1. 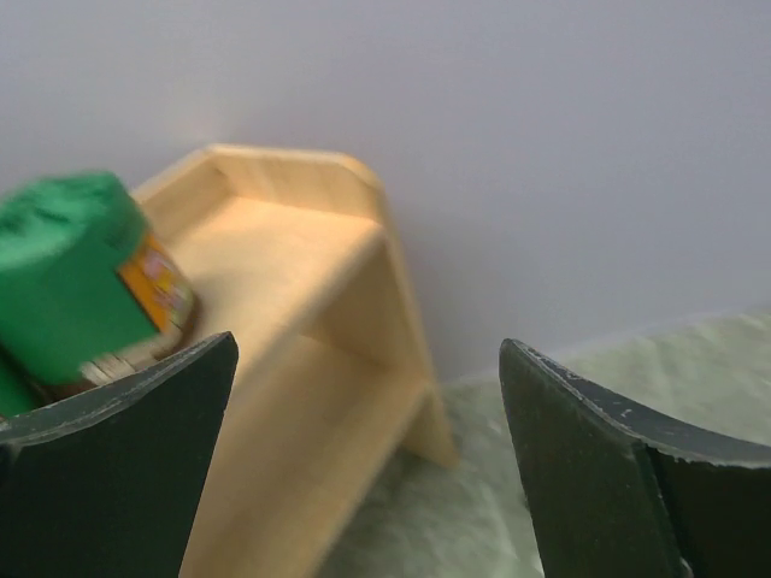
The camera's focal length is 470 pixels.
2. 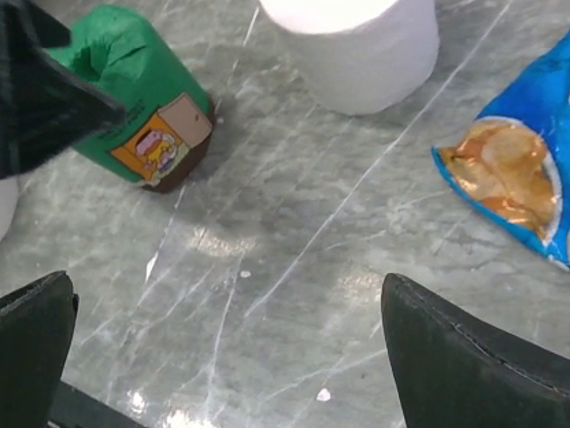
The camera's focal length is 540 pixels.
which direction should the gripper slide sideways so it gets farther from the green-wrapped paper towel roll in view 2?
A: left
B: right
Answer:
B
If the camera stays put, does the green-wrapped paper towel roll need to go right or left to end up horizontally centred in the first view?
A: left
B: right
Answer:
B
